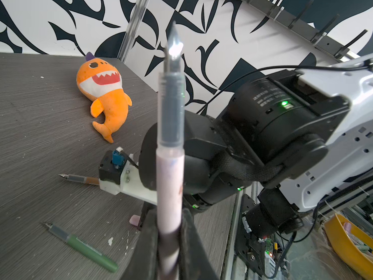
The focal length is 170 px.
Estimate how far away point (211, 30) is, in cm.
65.3
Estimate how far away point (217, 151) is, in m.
0.144
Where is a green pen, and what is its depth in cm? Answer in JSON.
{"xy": [86, 247], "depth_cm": 24.4}
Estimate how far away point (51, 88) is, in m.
0.447
